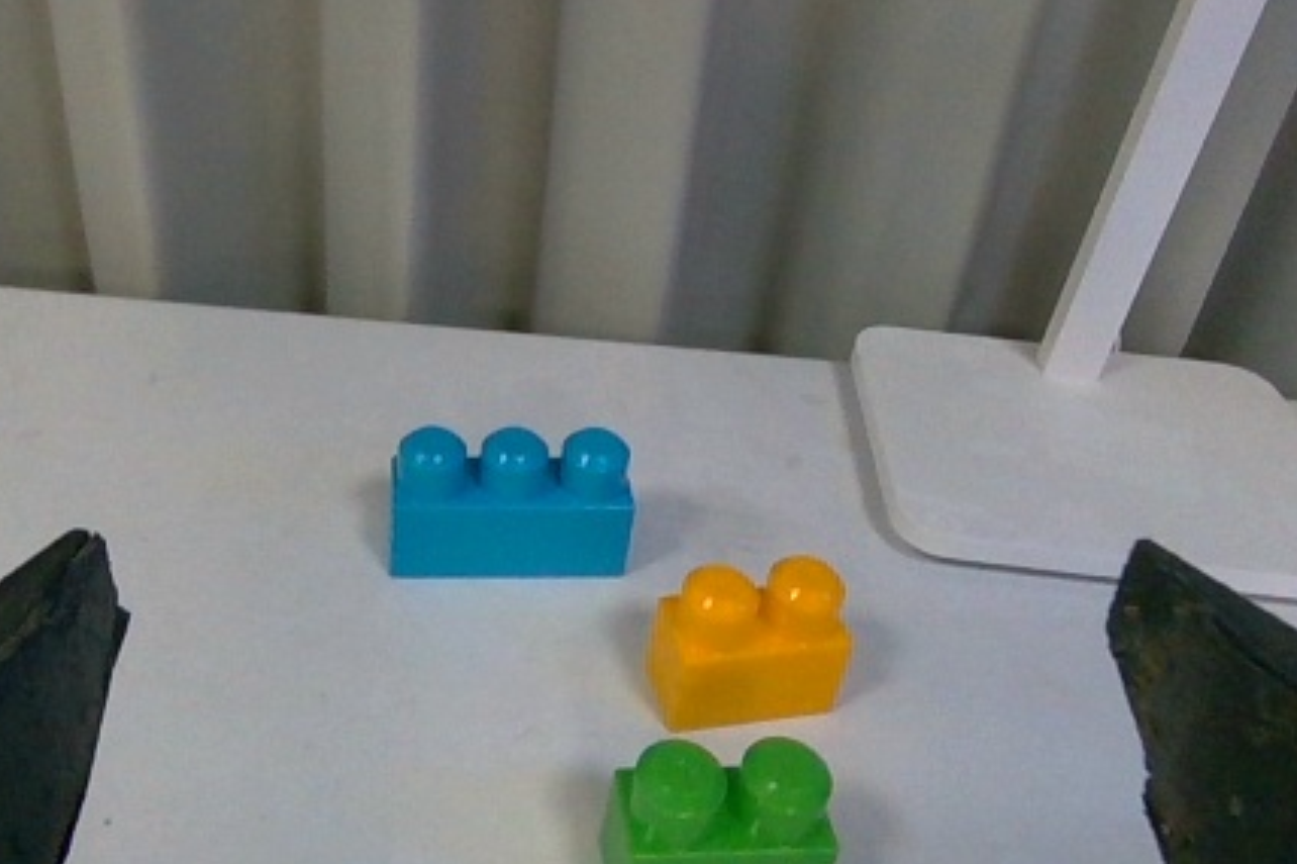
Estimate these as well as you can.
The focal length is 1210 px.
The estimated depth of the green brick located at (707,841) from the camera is 0.358 meters.
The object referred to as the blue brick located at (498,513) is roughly 0.095 meters long.
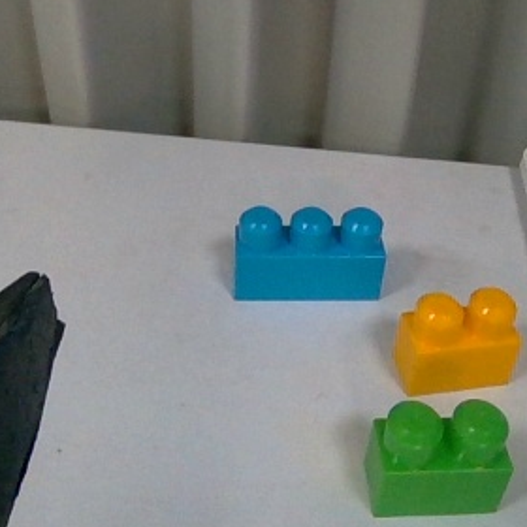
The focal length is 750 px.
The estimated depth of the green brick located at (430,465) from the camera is 0.358 meters.
